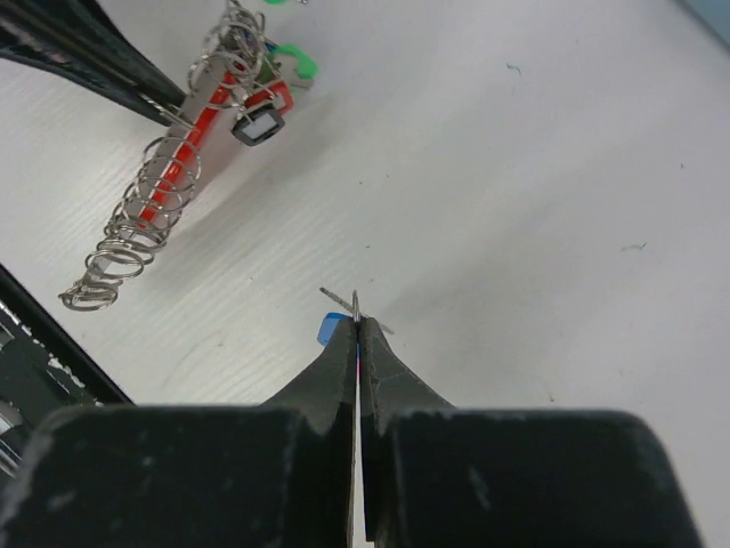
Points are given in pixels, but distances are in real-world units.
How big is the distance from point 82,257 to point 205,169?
88 mm

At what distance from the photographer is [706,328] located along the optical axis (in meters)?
0.295

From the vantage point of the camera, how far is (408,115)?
0.261 m

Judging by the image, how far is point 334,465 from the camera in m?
0.052

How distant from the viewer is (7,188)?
0.813 ft

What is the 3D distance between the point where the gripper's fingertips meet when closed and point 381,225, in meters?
0.128

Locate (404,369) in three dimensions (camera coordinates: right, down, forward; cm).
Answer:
(0.9, 2.1, 9.9)

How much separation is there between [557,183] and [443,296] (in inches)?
3.90

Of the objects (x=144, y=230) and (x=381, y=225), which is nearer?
(x=144, y=230)

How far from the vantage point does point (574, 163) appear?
273 mm

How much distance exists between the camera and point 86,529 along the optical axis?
2.9 cm

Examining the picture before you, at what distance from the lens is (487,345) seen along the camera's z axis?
0.931 ft

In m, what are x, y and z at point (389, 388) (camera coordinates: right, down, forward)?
(0.005, 0.022, 0.087)

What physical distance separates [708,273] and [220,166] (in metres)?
0.317

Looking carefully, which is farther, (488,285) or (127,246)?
(488,285)

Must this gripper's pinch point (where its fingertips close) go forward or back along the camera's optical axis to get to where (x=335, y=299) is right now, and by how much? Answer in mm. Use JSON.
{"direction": "forward", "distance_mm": 120}

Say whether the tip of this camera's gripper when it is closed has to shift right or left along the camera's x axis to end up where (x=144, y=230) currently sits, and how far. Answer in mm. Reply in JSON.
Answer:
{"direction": "left", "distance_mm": 90}

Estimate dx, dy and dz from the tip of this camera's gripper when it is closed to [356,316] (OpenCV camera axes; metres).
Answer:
(-0.003, 0.008, 0.119)

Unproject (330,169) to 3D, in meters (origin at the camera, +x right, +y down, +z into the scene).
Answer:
(-0.020, -0.062, 0.261)

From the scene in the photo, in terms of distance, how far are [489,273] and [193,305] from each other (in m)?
0.182

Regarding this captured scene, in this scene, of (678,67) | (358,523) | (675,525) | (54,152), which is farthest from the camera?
(678,67)

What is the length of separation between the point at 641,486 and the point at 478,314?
0.255 m

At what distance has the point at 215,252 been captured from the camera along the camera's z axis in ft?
0.860

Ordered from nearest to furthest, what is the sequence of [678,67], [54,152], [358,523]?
[358,523] < [54,152] < [678,67]

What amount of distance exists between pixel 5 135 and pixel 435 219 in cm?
24.7

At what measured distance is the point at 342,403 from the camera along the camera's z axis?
0.079 metres

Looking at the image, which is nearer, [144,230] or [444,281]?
[144,230]
